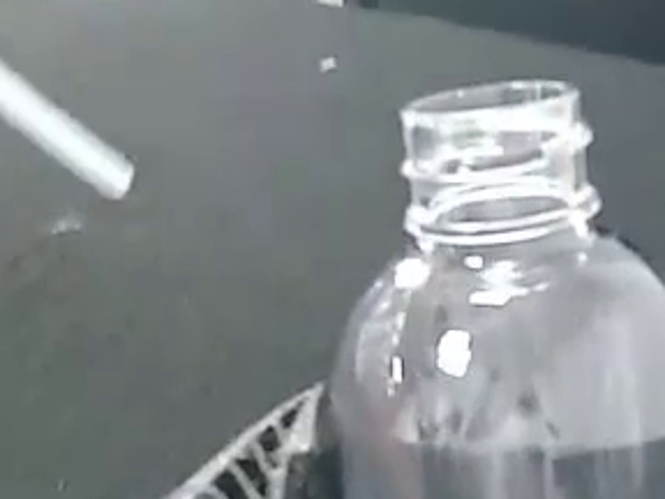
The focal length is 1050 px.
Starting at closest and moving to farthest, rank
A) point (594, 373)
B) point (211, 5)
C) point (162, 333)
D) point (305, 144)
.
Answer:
point (594, 373), point (162, 333), point (305, 144), point (211, 5)

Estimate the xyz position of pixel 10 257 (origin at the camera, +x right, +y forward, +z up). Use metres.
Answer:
(-0.128, 0.446, -0.004)

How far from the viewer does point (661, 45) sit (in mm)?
770

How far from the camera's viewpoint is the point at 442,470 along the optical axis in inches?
4.54

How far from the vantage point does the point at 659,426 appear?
0.111m

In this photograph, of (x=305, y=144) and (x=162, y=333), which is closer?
(x=162, y=333)

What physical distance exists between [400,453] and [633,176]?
1.067 ft

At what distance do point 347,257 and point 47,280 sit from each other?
0.117m

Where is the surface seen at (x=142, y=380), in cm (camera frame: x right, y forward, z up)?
(-6.4, 36.8, -4.4)

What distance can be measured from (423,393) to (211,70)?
0.462m

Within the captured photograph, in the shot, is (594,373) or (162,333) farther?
(162,333)

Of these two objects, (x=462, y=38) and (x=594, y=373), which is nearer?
(x=594, y=373)

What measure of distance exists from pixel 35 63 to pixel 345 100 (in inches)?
7.52

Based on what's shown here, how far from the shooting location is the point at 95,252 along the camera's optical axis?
0.438 metres

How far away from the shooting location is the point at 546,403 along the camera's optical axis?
0.366 feet

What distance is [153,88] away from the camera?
55.5cm

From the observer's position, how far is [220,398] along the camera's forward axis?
0.353 metres

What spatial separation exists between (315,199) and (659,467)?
33.7 cm

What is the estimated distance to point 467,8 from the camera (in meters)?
0.858

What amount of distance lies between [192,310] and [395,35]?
23.0cm

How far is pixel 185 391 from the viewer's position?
359 mm

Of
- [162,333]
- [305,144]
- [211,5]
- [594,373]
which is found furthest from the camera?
[211,5]

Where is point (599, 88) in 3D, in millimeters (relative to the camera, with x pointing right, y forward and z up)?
(124, 480, 75)
